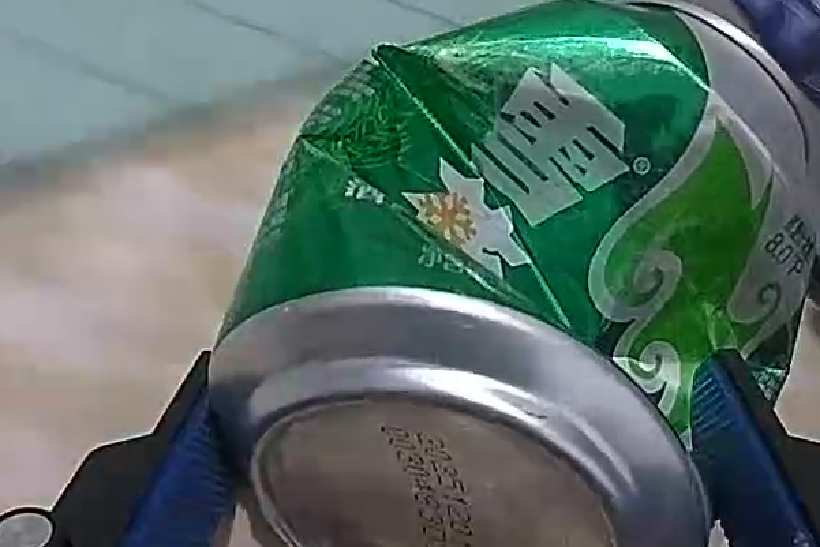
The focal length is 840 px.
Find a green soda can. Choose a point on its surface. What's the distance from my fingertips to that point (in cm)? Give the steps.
Where the fingertips would meet: pixel (474, 386), depth ≈ 13.1 cm
Green soda can: pixel (521, 220), depth ≈ 10.4 cm
Forward = object depth − fingertip depth = 10.4 − 13.1 = -2.7 cm
Right of the fingertips ≈ 0.6 cm
Down from the fingertips ≈ -2.8 cm
Distance = √(forward² + right² + down²) = √((-2.7)² + 0.6² + (-2.8)²) = 3.9 cm
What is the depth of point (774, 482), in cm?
8.4
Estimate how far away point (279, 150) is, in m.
0.156
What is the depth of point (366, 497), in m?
0.100
